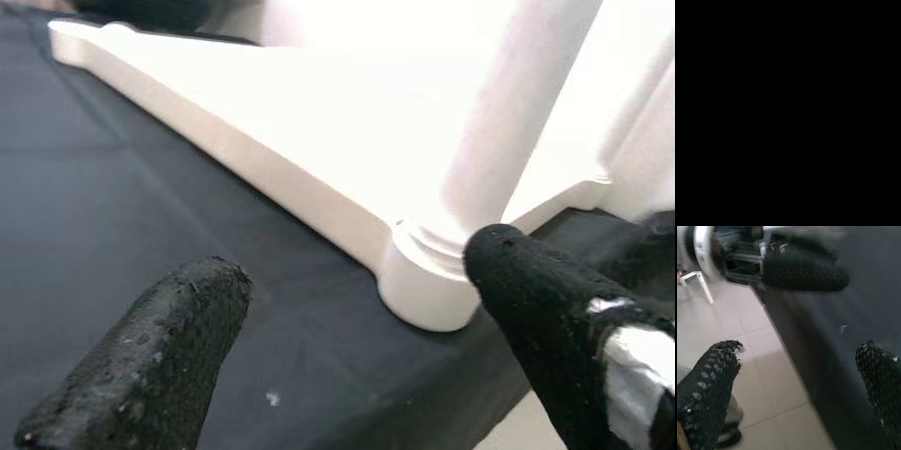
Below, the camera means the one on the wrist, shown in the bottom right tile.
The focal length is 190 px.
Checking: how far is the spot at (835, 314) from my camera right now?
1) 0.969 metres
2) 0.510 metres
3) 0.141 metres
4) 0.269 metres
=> 4
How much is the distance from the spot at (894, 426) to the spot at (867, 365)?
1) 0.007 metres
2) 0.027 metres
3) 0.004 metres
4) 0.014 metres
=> 2
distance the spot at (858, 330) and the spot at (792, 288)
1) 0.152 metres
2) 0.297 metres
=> 1
